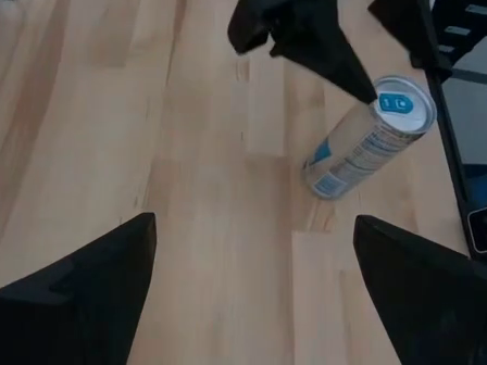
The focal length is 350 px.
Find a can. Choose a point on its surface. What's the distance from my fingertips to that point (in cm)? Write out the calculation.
Where the fingertips would meet: at (265, 234), depth ≈ 11.0 cm
Can: at (381, 126), depth ≈ 23.8 cm
Ahead = object depth - fingertip depth = 23.8 - 11.0 = 12.8 cm
Right of the fingertips ≈ 9.1 cm
Down from the fingertips ≈ -5.1 cm
Distance = sqrt(ahead^2 + right^2 + down^2) = sqrt(12.8^2 + 9.1^2 + (-5.1)^2) = 16.5 cm
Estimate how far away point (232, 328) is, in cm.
29.4
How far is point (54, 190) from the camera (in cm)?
31.5
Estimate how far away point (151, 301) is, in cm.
29.2
